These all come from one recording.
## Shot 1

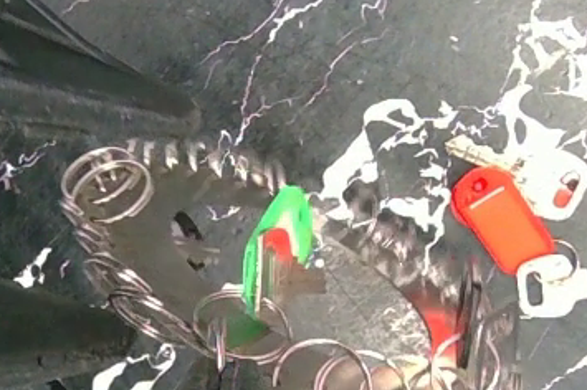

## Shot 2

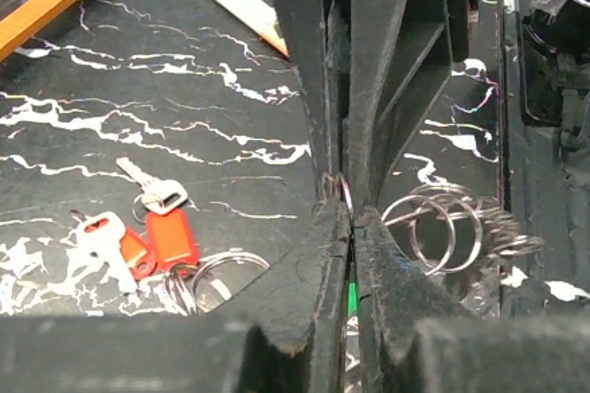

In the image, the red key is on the left.
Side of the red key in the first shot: right.
